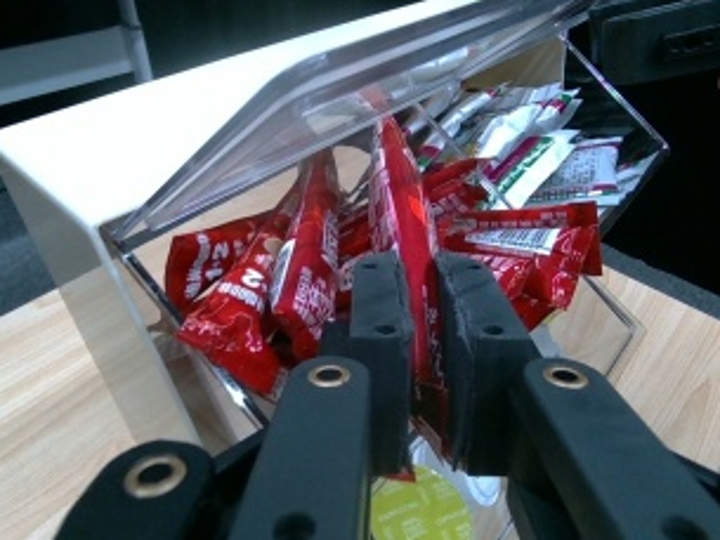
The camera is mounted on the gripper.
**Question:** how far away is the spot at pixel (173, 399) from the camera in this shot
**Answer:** 153 mm.

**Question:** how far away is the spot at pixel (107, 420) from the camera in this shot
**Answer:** 358 mm.

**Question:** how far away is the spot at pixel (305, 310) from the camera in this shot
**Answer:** 131 mm.

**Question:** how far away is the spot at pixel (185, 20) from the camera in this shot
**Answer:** 2055 mm.

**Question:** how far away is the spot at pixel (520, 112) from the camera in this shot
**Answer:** 233 mm.

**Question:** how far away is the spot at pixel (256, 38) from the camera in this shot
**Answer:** 2301 mm.

